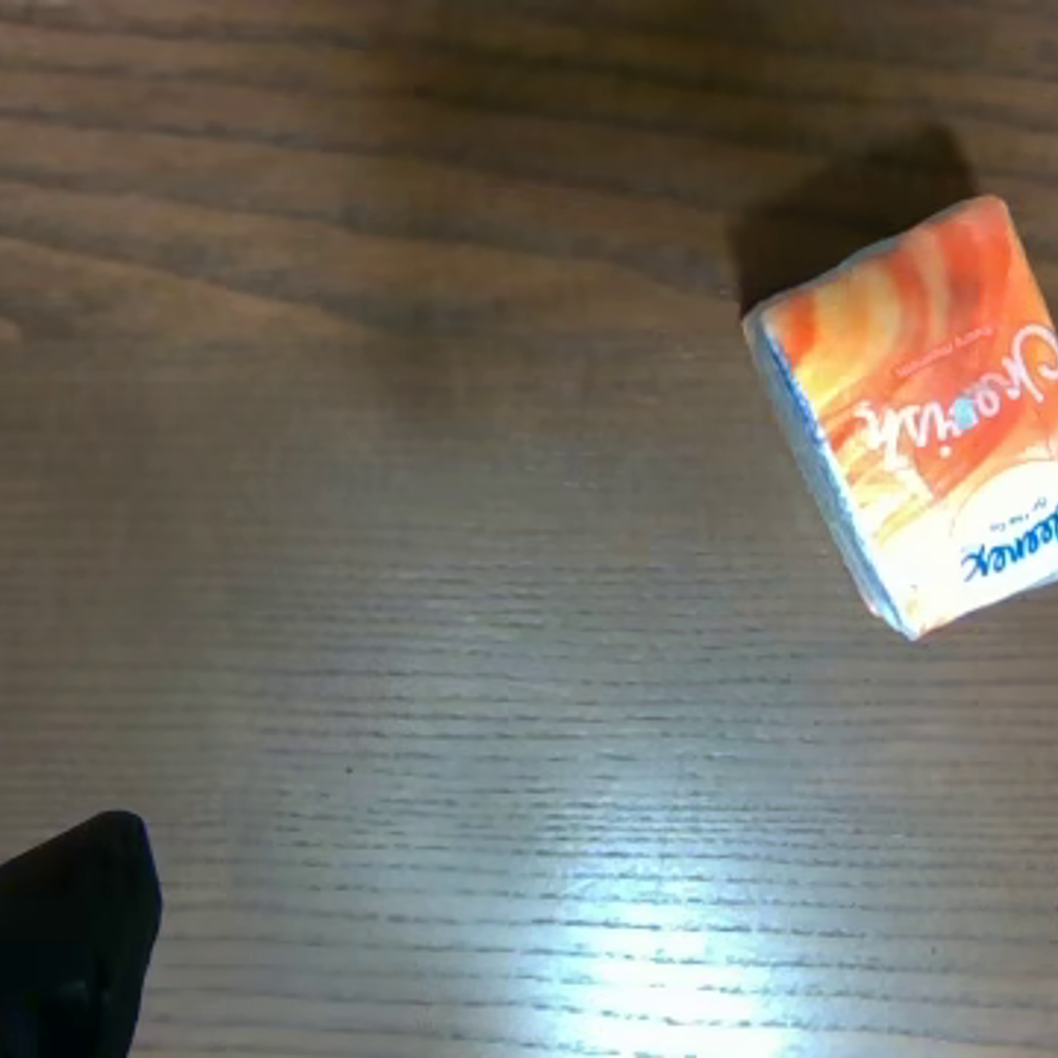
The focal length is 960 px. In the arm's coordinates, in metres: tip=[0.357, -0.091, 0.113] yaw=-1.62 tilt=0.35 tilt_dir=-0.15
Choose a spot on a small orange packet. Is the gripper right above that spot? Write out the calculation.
Small orange packet: pixel (959, 465)
Going straight down, the gripper lands at: (586, 624)
Offset right in the picture ≈ 0.070 m
Offset up in the picture ≈ 0.038 m
Picture right, in the arm's axes = (cos(yaw), sin(yaw)) = (cos(-1.62), sin(-1.62)) = (-0.049, -0.999)
Picture up, in the arm's axes = (-sin(yaw), cos(yaw)) = (0.999, -0.049)
Move = offset right × picture right + offset up × picture up = 0.070 × (-0.049, -0.999) + 0.038 × (0.999, -0.049) = (0.035, -0.072) m
Target = tip + move = (0.357, -0.091) + (0.035, -0.072) = (0.392, -0.163) m
Distance to move = √(0.035² + (-0.072)²) = 0.080 m
Lined up (within 0.02 m)? 0.080 ≥ 0.02, so no
